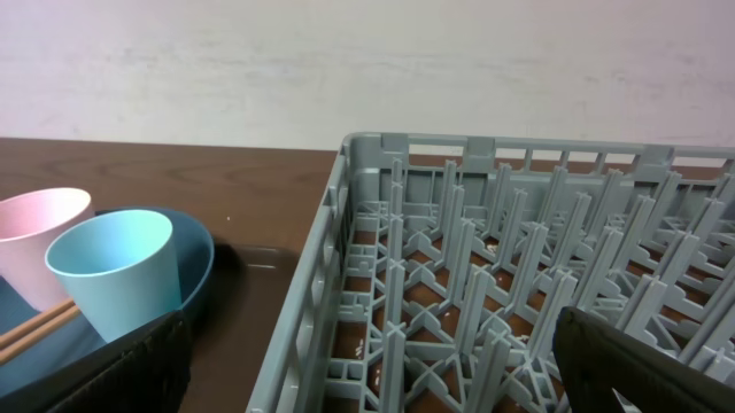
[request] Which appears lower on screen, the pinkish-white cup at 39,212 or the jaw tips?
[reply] The jaw tips are lower in the shot.
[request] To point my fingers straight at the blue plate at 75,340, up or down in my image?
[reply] In my own camera frame, to point at the blue plate at 75,340 I have to go down.
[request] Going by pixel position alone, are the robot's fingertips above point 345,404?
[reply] Yes.
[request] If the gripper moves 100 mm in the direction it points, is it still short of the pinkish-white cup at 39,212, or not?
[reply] yes
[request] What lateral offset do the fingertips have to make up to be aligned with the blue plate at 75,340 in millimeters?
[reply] The horizontal offset in the image from the tool tip to the blue plate at 75,340 is 225 mm to the left.
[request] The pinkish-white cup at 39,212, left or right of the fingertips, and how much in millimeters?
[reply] The sideways correction needed to align the end effector with the pinkish-white cup at 39,212 is 275 mm to the left.
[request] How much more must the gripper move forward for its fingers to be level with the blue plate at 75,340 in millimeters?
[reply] Measured along the approach axis, the fingertips are short of the blue plate at 75,340 by 143 mm.
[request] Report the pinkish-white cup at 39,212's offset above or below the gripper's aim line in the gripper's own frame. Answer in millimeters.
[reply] The TCP, moving up or down in gripper coordinates to center on the pinkish-white cup at 39,212, needs to go 64 mm down.
